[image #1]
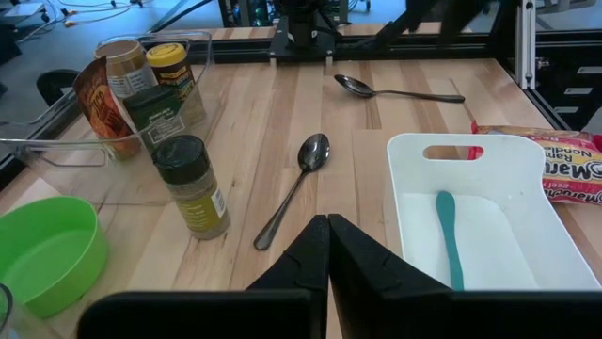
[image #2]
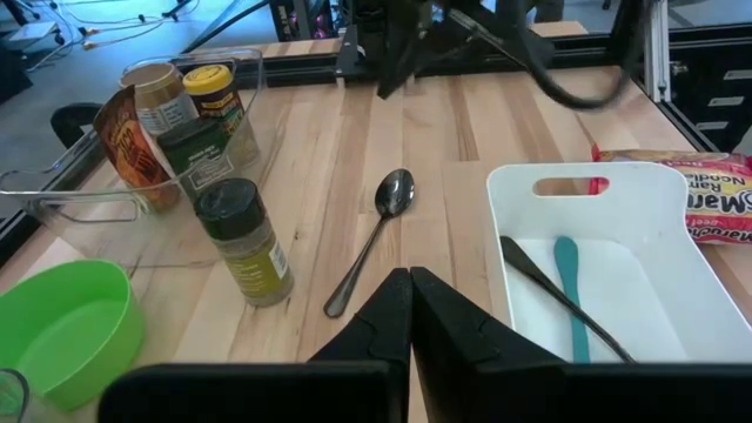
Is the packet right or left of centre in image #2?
right
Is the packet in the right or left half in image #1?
right
